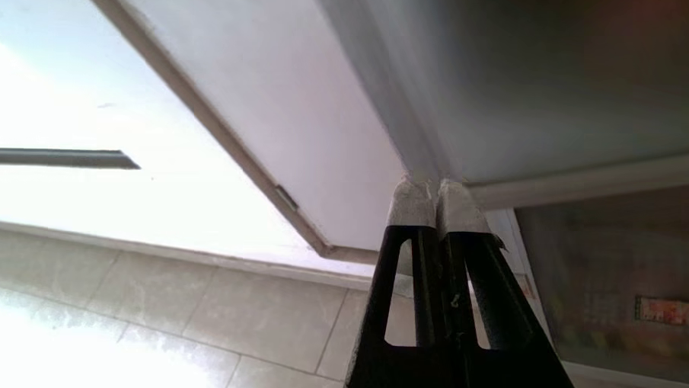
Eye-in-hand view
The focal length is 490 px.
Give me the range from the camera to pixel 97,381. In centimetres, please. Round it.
187 cm
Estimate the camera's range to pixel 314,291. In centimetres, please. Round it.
166 cm
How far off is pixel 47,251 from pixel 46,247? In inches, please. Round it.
2 in
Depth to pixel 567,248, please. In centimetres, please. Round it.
66 cm
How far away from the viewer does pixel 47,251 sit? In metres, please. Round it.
2.56 m
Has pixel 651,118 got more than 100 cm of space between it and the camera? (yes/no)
no
